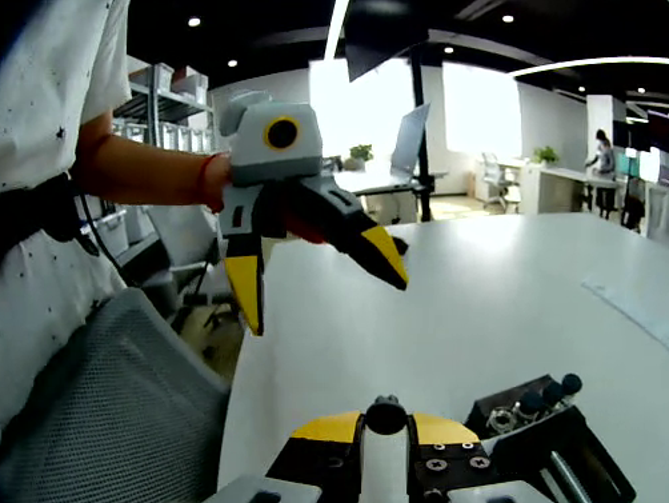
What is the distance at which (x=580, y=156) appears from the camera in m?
4.27

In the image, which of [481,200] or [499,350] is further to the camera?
[481,200]

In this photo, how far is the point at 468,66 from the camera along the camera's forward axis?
395.6cm

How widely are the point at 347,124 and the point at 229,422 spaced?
15.040ft

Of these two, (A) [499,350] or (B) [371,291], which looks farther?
(B) [371,291]

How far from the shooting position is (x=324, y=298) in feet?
1.49

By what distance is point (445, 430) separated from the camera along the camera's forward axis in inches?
3.19

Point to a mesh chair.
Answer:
[87,444]

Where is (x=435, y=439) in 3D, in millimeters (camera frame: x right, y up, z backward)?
(32, -64, -76)

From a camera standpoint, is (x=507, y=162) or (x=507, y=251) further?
(x=507, y=162)

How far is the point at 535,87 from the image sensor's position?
3.98 meters

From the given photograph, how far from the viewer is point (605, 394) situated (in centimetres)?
16.3

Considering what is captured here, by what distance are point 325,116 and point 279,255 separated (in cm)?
415.1

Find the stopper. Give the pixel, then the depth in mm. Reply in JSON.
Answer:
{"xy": [387, 415], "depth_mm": 107}

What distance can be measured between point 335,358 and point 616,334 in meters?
0.40

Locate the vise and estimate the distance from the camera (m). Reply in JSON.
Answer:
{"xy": [567, 452], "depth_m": 0.110}

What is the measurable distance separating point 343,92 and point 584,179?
3746 mm

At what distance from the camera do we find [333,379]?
0.28 m

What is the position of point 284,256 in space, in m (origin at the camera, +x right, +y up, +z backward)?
(-0.118, -0.011, -0.660)

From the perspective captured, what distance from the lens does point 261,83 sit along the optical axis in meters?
4.01
